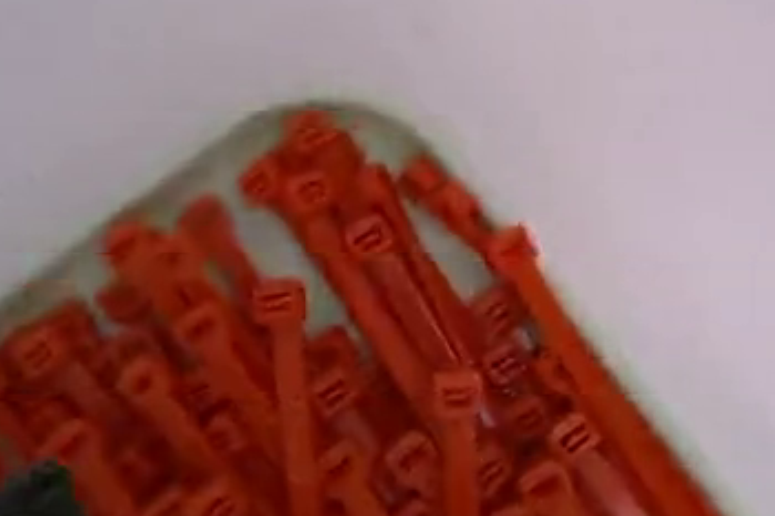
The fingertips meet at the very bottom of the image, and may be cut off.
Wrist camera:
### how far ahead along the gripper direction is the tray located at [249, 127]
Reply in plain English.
About 4.0 inches.

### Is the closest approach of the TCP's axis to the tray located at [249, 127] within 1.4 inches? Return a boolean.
False

